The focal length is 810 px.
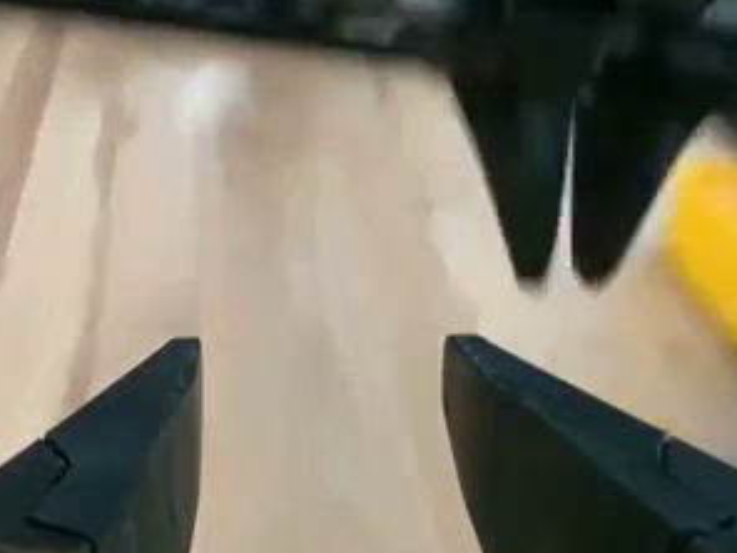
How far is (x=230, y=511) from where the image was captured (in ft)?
0.983

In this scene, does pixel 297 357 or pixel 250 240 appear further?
pixel 250 240

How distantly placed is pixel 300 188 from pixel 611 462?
418 mm

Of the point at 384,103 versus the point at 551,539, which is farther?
the point at 384,103

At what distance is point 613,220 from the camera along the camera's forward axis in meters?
0.259

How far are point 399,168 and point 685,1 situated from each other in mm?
293

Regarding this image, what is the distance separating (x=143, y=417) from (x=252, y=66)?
549 mm

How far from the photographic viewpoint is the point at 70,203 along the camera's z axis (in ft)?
1.350

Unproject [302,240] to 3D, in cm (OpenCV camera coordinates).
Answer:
(-3.7, -2.0, 44.1)

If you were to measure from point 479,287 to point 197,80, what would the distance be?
0.252m

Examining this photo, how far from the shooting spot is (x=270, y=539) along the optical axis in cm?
29.7

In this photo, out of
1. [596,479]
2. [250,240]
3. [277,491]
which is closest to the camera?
[596,479]

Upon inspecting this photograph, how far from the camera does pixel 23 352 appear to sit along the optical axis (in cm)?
32.7

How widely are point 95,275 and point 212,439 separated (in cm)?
10.8

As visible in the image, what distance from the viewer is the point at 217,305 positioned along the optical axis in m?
0.384

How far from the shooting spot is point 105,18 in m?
0.590

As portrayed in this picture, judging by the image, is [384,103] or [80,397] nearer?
[80,397]

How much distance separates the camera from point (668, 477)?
0.235ft

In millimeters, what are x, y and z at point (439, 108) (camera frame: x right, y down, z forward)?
(51, -127, 615)

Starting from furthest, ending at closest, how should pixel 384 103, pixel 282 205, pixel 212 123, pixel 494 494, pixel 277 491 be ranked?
pixel 384 103 > pixel 212 123 > pixel 282 205 > pixel 277 491 > pixel 494 494

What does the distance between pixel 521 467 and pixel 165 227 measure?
35.7 centimetres

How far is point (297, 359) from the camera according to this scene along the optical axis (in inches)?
14.63

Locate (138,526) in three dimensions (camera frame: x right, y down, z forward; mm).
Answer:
(-20, 21, 67)
